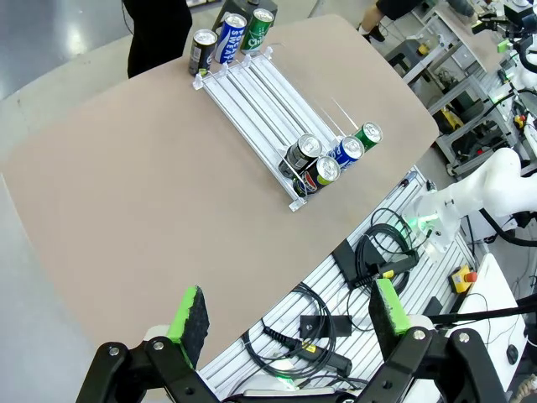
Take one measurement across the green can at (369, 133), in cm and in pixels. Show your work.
Physical size ≈ 4.8 cm
Endpoints: (363, 125), (376, 144)
Apparent size = √((376 - 363)² + (144 - 125)²) = 23 px
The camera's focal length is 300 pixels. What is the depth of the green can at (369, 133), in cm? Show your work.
Depth = focal length × physical size / apparent size = 300 × 4.8 / 23 = 62.6 cm
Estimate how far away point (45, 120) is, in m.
1.338
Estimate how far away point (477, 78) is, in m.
1.661
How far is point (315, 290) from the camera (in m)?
0.776
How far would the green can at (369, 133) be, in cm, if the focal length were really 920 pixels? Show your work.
Depth = focal length × physical size / apparent size = 920 × 4.8 / 23 = 192.0 cm
